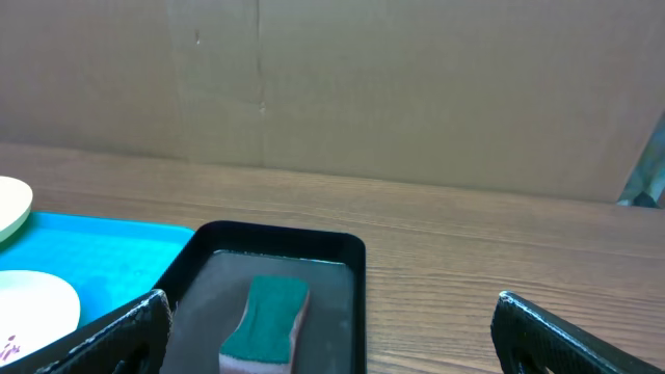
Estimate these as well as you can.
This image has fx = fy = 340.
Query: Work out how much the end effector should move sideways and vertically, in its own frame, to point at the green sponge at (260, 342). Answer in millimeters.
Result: Left: 54 millimeters / down: 146 millimeters
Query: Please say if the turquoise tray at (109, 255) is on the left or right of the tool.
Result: Left
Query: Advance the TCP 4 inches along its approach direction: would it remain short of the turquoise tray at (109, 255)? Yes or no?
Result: Yes
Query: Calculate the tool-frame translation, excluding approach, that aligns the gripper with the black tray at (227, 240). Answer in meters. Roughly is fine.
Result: Left: 0.12 meters / down: 0.15 meters
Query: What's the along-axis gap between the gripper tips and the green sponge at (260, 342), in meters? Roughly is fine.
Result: 0.11 meters
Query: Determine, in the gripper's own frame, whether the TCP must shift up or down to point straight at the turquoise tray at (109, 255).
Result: Down
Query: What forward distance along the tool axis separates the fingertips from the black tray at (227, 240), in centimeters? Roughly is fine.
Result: 26 centimeters
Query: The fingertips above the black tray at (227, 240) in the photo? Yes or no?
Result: No
